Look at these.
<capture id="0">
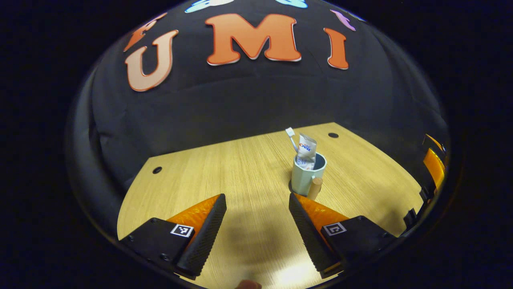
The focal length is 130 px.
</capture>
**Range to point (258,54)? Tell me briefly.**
It's roughly 36.4 cm from the lens.

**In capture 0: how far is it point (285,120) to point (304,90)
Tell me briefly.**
Approximately 18.4 cm.

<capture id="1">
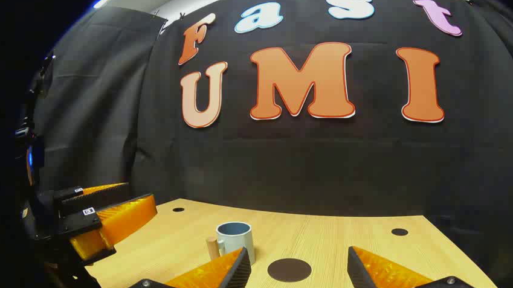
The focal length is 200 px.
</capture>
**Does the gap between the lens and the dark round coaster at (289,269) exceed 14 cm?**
Yes

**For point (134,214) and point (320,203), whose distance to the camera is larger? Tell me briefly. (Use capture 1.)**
The farther one is point (320,203).

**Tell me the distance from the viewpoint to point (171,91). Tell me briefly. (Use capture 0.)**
Around 38.2 cm.

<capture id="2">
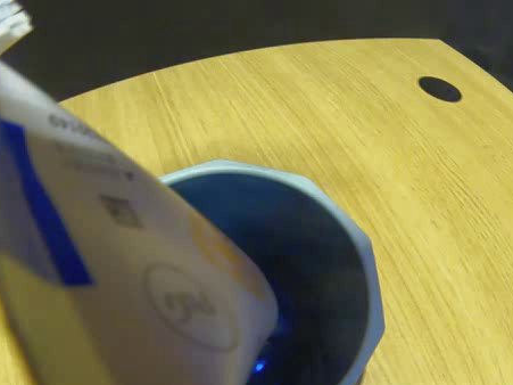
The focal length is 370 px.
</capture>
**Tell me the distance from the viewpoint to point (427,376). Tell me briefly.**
Its depth is about 20.7 cm.

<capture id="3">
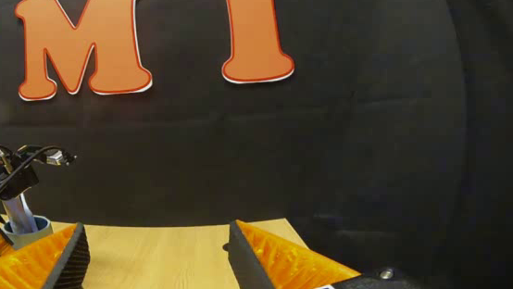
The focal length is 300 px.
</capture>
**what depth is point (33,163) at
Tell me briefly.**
It's 60.3 cm away.

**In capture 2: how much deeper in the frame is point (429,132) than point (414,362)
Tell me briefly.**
Point (429,132) is farther by 12.0 cm.

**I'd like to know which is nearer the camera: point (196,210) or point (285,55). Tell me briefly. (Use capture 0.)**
Point (196,210) is nearer the lens.

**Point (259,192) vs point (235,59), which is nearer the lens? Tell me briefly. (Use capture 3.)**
Going with point (235,59).

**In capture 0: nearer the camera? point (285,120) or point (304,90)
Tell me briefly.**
The nearer one is point (304,90).

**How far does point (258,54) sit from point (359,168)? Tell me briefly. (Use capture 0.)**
They're about 58.4 cm apart.

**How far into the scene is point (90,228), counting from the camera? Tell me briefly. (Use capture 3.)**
About 64.7 cm from the camera.

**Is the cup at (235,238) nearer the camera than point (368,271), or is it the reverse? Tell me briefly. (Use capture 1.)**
Point (368,271), by the look of it.

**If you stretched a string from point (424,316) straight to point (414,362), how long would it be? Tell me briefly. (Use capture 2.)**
approx 3.9 cm

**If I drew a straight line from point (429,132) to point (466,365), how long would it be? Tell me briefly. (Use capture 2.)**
That's roughly 24.2 cm.

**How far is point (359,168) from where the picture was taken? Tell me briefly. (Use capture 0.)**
I'd say 31.6 cm.

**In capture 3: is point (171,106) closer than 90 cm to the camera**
Yes

